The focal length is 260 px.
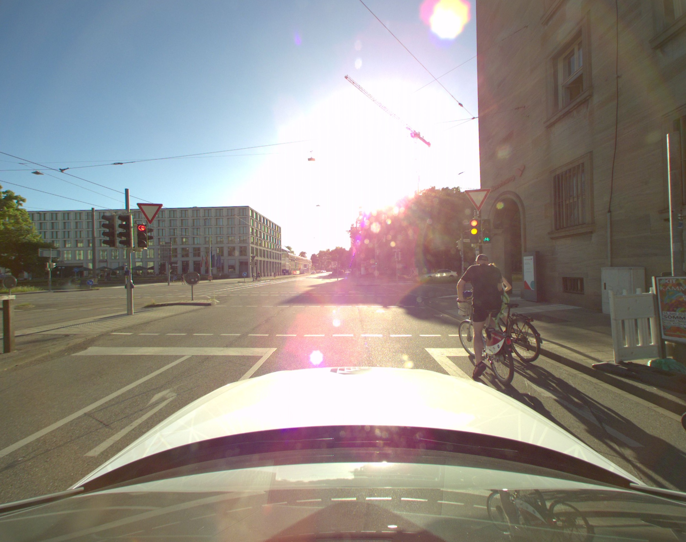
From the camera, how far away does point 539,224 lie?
10.1 metres

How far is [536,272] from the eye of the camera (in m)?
9.74

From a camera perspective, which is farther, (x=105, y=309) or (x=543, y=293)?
(x=105, y=309)

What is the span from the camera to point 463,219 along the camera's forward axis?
42415mm

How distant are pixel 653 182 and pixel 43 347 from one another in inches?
547

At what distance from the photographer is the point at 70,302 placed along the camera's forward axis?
14487mm

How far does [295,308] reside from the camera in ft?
34.7

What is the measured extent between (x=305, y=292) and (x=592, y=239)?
48.5ft

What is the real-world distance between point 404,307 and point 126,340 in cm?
916

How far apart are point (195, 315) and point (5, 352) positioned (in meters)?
4.35

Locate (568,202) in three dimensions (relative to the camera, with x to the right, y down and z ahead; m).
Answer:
(7.43, -2.23, 8.63)

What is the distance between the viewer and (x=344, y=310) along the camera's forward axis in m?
10.2

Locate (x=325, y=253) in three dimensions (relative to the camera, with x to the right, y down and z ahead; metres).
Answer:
(-6.95, -4.88, 79.33)

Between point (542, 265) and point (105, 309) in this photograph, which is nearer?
point (542, 265)

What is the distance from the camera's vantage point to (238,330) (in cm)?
682

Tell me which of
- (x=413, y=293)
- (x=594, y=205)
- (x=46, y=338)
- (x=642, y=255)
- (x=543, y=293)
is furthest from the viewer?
(x=413, y=293)

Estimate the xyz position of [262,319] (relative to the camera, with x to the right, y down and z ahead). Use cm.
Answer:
(-278, 158, 833)

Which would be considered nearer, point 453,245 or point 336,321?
point 336,321

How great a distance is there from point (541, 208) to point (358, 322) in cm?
842

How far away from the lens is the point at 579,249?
8.34 meters

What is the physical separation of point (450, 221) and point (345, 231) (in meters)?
20.0

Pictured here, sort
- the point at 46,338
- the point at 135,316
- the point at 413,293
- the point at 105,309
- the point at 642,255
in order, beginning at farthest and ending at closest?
the point at 413,293 > the point at 105,309 > the point at 135,316 > the point at 642,255 > the point at 46,338

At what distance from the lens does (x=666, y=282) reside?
140 inches
